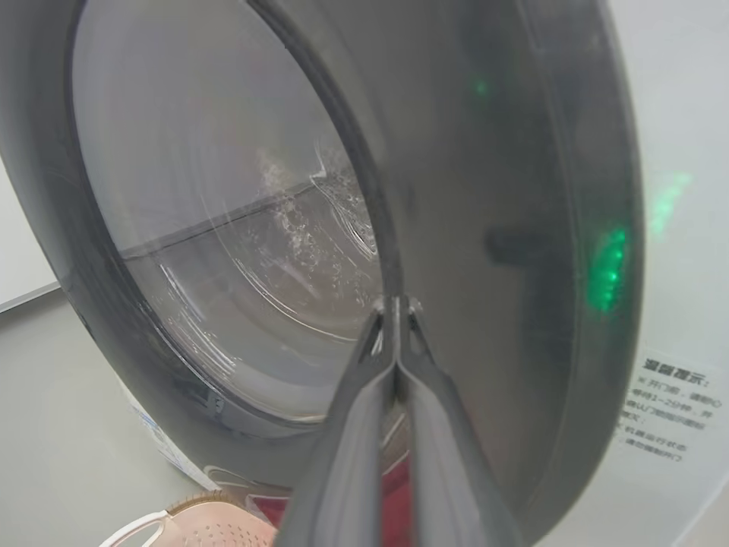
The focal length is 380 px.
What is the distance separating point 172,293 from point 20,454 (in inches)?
19.27

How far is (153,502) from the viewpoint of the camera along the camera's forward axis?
499 millimetres

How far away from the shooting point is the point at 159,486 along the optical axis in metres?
0.520

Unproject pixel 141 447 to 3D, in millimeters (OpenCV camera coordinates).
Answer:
(-338, 263, 572)

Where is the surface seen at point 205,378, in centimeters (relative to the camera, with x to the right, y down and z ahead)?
(-12.5, 8.3, 29.8)

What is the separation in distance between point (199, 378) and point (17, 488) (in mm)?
454

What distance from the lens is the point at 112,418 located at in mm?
614

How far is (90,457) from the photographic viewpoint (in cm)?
55.3

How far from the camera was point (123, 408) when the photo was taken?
0.635 metres

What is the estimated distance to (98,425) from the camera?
0.601 metres

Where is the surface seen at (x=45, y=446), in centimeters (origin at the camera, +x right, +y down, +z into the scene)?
(-48.3, 26.2, 56.4)

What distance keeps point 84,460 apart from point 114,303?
15.73 inches

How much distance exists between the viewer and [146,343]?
31.3 centimetres

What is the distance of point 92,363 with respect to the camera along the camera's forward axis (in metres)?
0.721

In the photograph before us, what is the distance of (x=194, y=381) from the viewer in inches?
11.78
